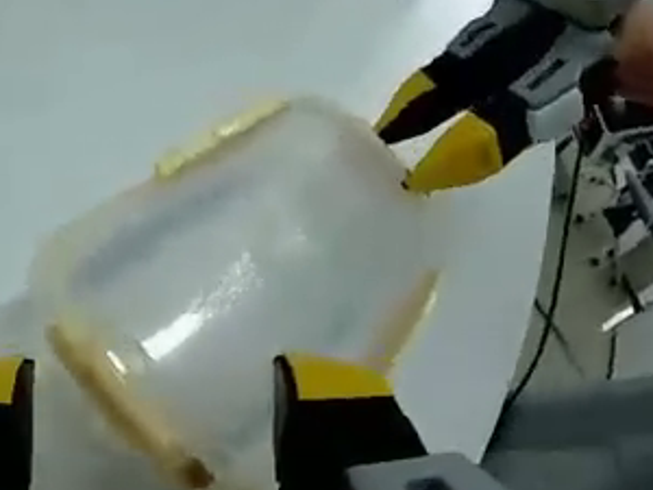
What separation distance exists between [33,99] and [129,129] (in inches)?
2.26

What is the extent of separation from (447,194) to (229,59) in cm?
21.7

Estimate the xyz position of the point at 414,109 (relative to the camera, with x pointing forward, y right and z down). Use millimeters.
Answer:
(243, 51, -70)

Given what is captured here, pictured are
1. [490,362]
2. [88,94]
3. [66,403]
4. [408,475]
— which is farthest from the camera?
[490,362]

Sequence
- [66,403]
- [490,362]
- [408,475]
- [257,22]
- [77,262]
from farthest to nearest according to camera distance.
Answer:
[257,22] → [490,362] → [77,262] → [66,403] → [408,475]

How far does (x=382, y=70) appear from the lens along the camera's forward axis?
44.7 cm

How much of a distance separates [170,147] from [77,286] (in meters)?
0.106

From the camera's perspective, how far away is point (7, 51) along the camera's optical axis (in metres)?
0.203

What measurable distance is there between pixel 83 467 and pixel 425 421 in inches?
7.47

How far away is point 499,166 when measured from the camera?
0.207 metres

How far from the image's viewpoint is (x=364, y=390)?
10.3 centimetres

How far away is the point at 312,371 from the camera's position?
0.111 m

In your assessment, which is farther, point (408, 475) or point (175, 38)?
point (175, 38)

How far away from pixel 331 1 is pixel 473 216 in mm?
288

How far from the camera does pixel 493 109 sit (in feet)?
0.670

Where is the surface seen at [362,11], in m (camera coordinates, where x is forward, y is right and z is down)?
(0.510, 0.057, -0.273)

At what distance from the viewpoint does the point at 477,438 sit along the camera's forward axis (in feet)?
0.934

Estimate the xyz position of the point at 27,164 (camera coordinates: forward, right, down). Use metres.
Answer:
(0.185, -0.142, -0.035)

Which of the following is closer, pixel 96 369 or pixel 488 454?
pixel 96 369

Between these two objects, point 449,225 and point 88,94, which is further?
point 449,225

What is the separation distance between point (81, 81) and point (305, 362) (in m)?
0.214

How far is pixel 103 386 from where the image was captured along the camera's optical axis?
0.392 feet

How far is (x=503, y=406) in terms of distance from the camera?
0.325 meters
